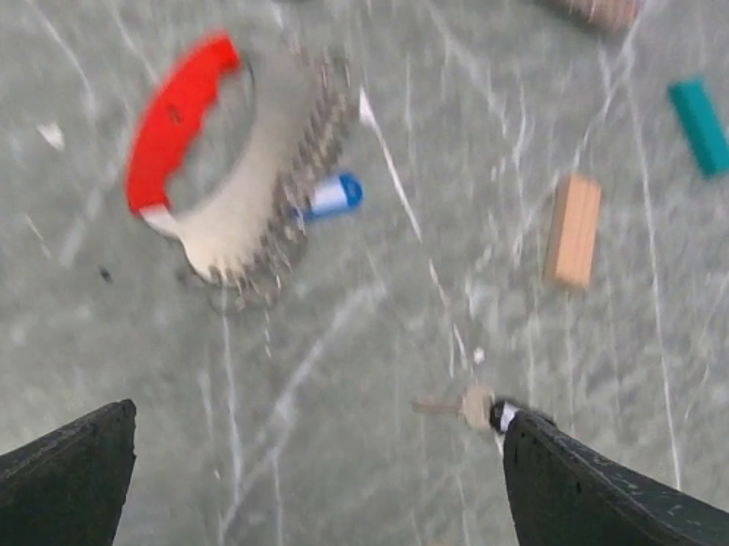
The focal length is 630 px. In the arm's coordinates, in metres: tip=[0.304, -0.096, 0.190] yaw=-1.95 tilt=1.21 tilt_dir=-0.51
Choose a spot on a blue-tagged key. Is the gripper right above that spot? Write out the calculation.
Blue-tagged key: at (338, 191)
Where the gripper would land: (218, 480)
Gap right in the picture ≈ 0.057 m
Gap up in the picture ≈ 0.165 m
Picture right, in the arm's axes = (cos(yaw), sin(yaw)) = (cos(-1.95), sin(-1.95)) = (-0.370, -0.929)
Picture up, in the arm's axes = (-sin(yaw), cos(yaw)) = (0.929, -0.370)
Move = gap right × picture right + gap up × picture up = 0.057 × (-0.370, -0.929) + 0.165 × (0.929, -0.370) = (0.132, -0.114) m
Goal = tip + move = (0.304, -0.096) + (0.132, -0.114) = (0.436, -0.210) m
Length of the move = √(0.132² + (-0.114)²) = 0.174 m
Lined up (within 0.02 m)? 0.174 ≥ 0.02, so no
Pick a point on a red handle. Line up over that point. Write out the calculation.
Red handle: at (183, 100)
Where the gripper would land: (218, 480)
Gap right in the picture ≈ -0.034 m
Gap up in the picture ≈ 0.198 m
Picture right, in the arm's axes = (cos(yaw), sin(yaw)) = (cos(-1.95), sin(-1.95)) = (-0.370, -0.929)
Picture up, in the arm's axes = (-sin(yaw), cos(yaw)) = (0.929, -0.370)
Move = gap right × picture right + gap up × picture up = -0.034 × (-0.370, -0.929) + 0.198 × (0.929, -0.370) = (0.197, -0.042) m
Goal = tip + move = (0.304, -0.096) + (0.197, -0.042) = (0.501, -0.138) m
Length of the move = √(0.197² + (-0.042)²) = 0.201 m
Already lined up (within 0.02 m)? 0.201 ≥ 0.02, so no
